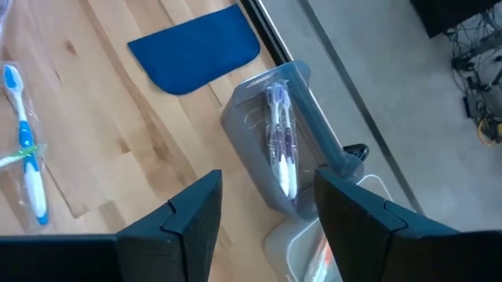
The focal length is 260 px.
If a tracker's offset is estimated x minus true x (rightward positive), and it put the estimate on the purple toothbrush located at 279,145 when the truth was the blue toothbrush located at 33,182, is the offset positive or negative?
positive

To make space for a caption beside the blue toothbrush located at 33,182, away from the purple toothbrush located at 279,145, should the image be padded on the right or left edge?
left

